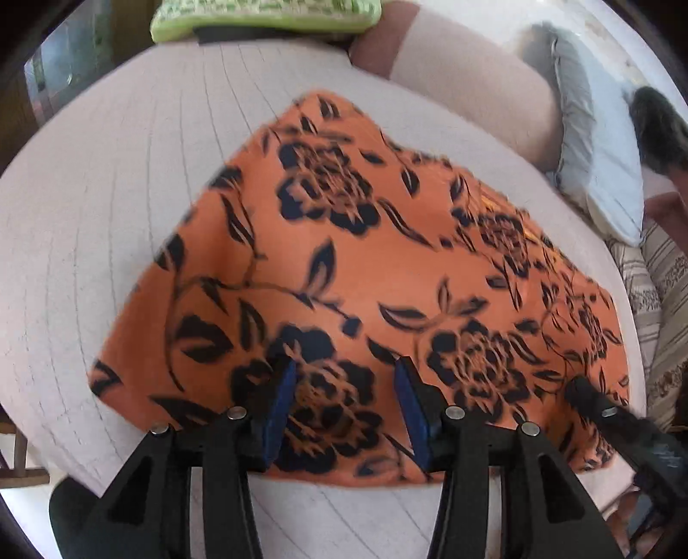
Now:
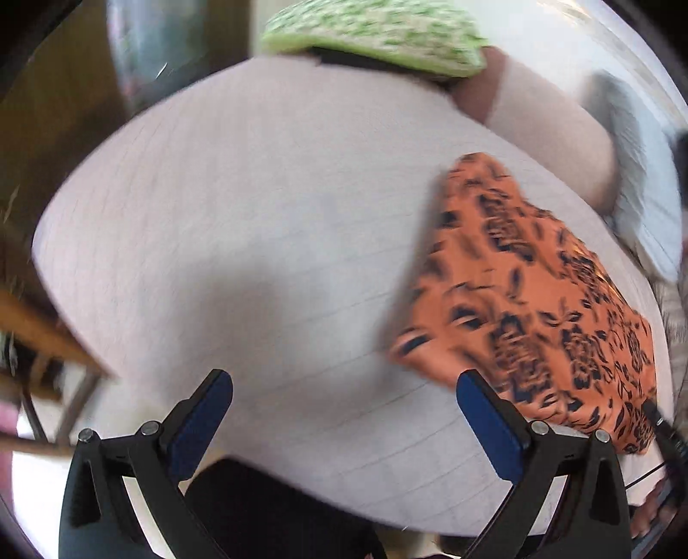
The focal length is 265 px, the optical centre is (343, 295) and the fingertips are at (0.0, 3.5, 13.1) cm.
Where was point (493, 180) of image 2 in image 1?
[329, 122]
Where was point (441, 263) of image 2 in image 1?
[175, 245]
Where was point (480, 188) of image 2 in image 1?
[295, 135]
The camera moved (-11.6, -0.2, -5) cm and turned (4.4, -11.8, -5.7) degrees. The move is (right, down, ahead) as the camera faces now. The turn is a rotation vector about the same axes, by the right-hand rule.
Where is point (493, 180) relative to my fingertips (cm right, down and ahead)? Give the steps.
Same point in image 1: (329, 122)
Lens distortion: too large to triangulate
Estimated depth ≈ 22.3 cm
Right of the camera ≈ 15.5 cm
Down from the camera ≈ -11.9 cm
From the fingertips = (right, down, depth) − fingertips = (15.5, -11.9, 22.3) − (0.0, 3.5, 13.1) = (15.5, -15.4, 9.2) cm
Between the fingers? no
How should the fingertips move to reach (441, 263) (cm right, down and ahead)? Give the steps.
Same point in image 1: (175, 245)
Lens distortion: too large to triangulate
Estimated depth ≈ 16.8 cm
Right of the camera ≈ 6.6 cm
Down from the camera ≈ -2.1 cm
From the fingertips = (right, down, depth) − fingertips = (6.6, -2.1, 16.8) − (0.0, 3.5, 13.1) = (6.6, -5.6, 3.7) cm
Between the fingers? no
